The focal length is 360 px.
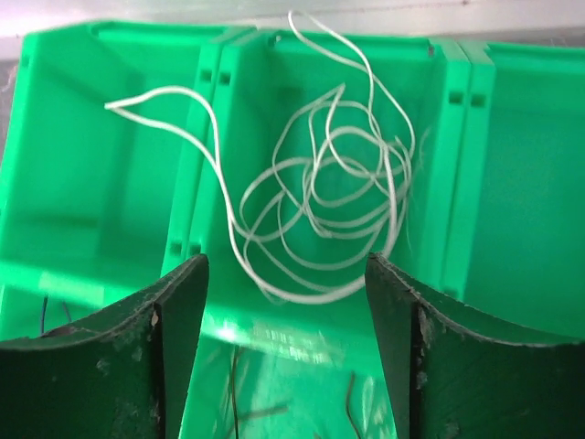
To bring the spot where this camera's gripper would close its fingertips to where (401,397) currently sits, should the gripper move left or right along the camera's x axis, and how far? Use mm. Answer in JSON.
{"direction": "right", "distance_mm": 35}

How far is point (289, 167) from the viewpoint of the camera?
252mm

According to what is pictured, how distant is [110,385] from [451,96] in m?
0.17

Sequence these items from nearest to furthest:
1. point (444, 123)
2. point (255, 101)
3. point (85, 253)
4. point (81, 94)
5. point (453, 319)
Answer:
point (453, 319)
point (444, 123)
point (255, 101)
point (81, 94)
point (85, 253)

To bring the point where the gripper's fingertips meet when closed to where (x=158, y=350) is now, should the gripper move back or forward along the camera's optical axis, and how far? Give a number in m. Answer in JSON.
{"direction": "back", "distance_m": 0.055}

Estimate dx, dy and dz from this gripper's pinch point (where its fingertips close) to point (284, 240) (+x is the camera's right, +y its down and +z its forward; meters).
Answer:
(-0.002, -0.004, 0.101)

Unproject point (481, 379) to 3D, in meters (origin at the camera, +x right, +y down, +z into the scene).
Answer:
(0.033, 0.028, 0.062)

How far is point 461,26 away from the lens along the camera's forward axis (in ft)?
0.82

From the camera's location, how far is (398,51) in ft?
0.67

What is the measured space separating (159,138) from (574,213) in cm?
28.8

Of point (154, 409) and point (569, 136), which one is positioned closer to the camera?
point (154, 409)

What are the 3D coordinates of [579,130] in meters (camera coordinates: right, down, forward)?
(0.181, -0.056, 0.222)

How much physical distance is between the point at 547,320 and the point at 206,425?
0.22 meters

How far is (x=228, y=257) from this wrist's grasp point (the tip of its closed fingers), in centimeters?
6.0

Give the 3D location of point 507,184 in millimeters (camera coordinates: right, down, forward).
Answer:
(140, -23, 228)

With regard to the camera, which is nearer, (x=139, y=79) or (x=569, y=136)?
(x=569, y=136)

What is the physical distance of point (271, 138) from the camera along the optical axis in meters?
0.25

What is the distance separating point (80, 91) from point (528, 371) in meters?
0.27

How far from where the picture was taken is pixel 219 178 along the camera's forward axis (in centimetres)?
18.0

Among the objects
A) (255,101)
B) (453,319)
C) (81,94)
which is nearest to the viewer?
(453,319)

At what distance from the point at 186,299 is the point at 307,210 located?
14.1 centimetres

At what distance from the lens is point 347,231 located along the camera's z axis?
0.24 m

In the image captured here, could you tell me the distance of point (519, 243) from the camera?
22.6 centimetres

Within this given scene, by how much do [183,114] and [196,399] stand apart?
19.4 centimetres

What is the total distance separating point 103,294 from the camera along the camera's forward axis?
18.4 cm

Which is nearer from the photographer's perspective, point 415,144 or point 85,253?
point 415,144

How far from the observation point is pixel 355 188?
24.4cm
